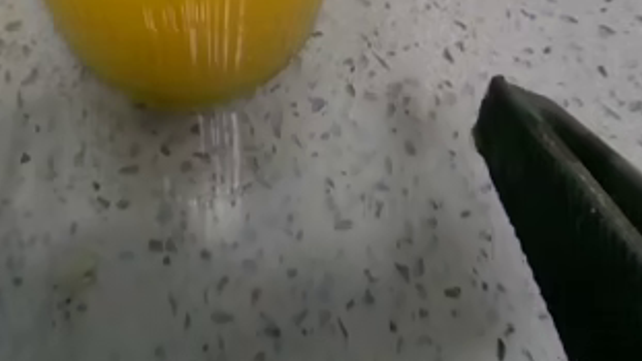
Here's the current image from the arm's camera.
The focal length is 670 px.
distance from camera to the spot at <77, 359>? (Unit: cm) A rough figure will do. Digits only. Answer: 14
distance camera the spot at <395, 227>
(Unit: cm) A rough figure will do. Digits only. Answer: 16
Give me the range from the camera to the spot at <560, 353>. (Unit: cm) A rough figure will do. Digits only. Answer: 15
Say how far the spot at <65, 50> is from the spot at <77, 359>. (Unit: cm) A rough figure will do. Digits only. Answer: 8
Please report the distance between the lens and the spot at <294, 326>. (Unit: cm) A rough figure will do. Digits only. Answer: 15
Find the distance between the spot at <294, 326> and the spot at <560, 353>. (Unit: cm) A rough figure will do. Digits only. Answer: 5
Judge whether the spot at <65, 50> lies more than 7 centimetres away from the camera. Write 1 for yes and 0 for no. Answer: 1
